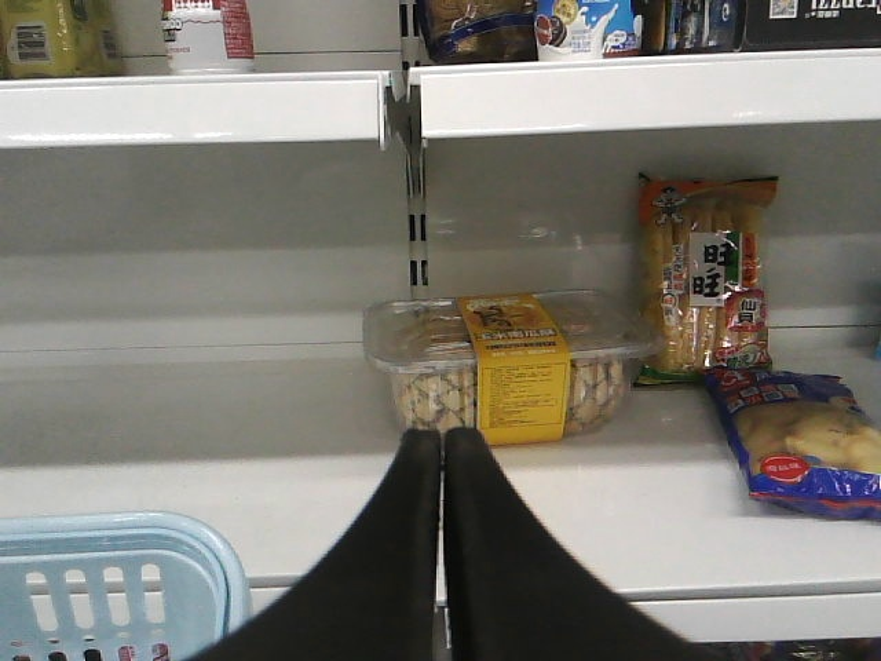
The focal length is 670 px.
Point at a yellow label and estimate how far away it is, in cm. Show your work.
Location: (521, 350)
Endpoints: (477, 374), (568, 359)
Apparent span = √((568 - 477)² + (374 - 359)²) = 92 px
Actual span ≈ 7.1 cm
Depth = focal length × actual span / apparent span = 670 × 7.1 / 92 = 51.7 cm
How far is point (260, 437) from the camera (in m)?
0.597
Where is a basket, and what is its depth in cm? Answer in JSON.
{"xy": [145, 585], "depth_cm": 32.2}
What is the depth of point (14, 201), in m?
0.695
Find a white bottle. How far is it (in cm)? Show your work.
Location: (207, 33)
Endpoints: (164, 37), (251, 37)
Apparent span = 251 - 164 = 87 px
Actual span ≈ 5.0 cm
Depth = focal length × actual span / apparent span = 670 × 5.0 / 87 = 38.5 cm
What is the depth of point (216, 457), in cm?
56.8
